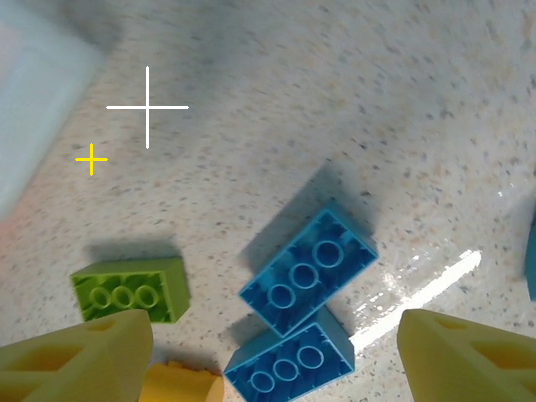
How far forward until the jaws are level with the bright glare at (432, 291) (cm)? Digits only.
5.8

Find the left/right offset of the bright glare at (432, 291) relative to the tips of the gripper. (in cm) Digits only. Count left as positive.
-7.9

